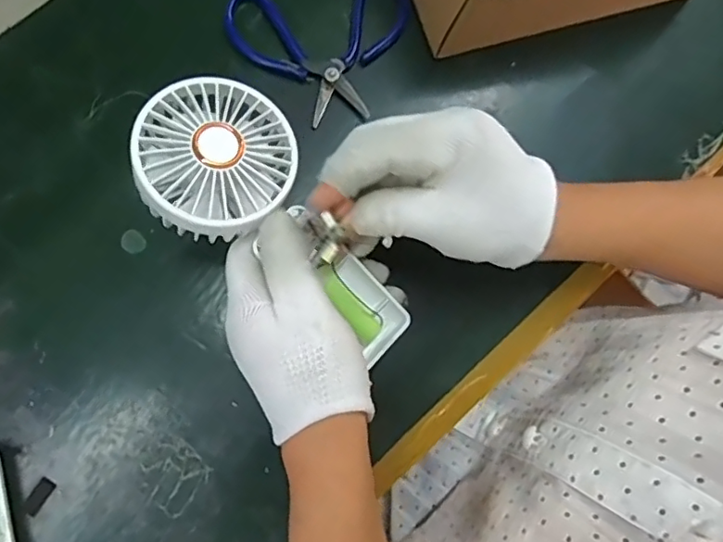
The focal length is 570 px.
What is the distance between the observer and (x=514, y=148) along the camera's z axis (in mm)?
296

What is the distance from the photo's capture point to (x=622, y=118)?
0.426m

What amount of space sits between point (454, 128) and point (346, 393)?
0.457 ft

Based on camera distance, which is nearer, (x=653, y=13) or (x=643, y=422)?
(x=643, y=422)

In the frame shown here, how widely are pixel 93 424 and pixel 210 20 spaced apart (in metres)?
0.291

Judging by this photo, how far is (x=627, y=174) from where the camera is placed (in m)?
0.432

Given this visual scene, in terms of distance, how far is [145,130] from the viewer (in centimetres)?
28.4

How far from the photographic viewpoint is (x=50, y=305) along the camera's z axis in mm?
349

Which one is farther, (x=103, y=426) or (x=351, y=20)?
(x=351, y=20)

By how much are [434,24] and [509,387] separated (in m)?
0.253

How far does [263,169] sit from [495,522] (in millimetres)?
205

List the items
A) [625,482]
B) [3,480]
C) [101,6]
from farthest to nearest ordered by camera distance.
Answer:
1. [101,6]
2. [3,480]
3. [625,482]

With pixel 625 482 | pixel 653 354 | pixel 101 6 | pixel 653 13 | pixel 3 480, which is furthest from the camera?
pixel 653 13

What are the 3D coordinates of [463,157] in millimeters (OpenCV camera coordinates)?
(48, -56, 285)

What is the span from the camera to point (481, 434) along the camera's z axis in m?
0.403

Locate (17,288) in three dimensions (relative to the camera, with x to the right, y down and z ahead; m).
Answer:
(-0.227, 0.012, 0.347)

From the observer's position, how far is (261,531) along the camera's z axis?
350mm

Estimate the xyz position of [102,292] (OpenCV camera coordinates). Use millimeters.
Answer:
(-172, 14, 357)

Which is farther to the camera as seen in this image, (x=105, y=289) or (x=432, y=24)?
(x=432, y=24)

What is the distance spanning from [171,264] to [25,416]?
132 mm

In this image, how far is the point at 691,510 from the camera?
0.223 metres

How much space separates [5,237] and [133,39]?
16.6 centimetres

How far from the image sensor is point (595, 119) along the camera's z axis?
42.4 cm
